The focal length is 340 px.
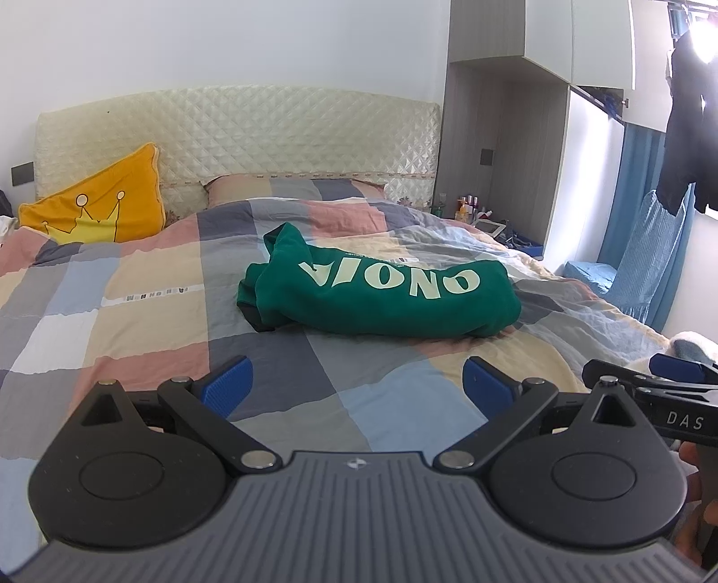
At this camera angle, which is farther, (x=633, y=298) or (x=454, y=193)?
(x=454, y=193)

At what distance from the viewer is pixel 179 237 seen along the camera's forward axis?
33.72 inches

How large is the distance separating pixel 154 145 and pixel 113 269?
1.857ft

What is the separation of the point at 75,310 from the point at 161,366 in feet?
1.010

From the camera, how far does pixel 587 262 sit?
164.8 centimetres

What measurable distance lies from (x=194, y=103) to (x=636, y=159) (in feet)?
7.463

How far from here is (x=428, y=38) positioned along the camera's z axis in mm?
1292

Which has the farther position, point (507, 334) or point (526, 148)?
point (526, 148)

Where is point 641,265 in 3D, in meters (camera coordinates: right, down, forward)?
(1.201, -0.072, 1.061)

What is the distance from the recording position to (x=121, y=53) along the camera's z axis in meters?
0.841

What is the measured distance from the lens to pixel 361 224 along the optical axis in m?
1.038

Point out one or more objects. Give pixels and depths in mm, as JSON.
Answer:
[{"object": "checked quilt", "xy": [134, 314], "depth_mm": 552}]

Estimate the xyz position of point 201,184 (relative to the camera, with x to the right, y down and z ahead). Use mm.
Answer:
(-589, -368, 1125)

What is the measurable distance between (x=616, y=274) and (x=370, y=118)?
126.0 cm

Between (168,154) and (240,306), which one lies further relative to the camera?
(168,154)

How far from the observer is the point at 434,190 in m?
1.568

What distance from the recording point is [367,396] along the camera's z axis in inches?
17.43

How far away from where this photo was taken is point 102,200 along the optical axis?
869 mm
